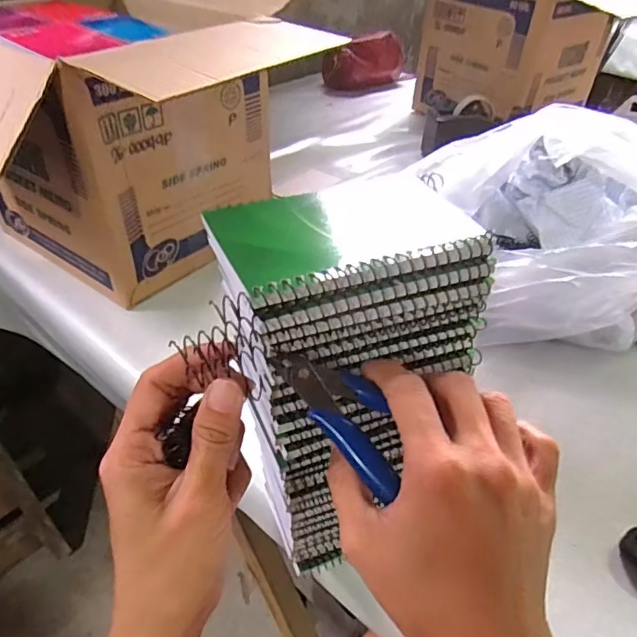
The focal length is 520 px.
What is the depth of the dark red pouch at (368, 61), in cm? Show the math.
Endpoints: (321, 75), (404, 52)
Real size ≈ 22.1 cm
Size in pixels = sqrt((404 - 321)^2 + (75 - 52)^2) = 86 px
Depth = focal length * real size / size in pixels = 520 * 22.1 / 86 = 133.6 cm
